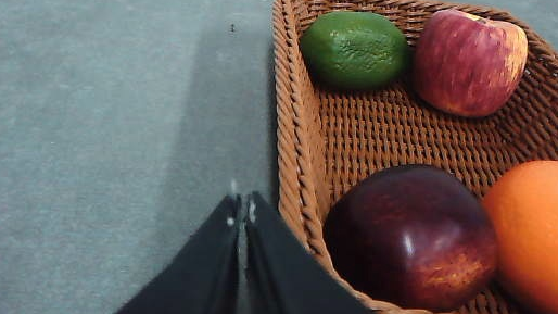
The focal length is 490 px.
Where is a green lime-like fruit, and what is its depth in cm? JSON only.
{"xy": [355, 50], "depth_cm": 34.1}
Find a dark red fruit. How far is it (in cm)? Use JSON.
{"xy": [413, 235], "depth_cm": 19.0}
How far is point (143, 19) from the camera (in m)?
0.467
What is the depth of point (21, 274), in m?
0.229
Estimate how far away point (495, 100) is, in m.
0.330
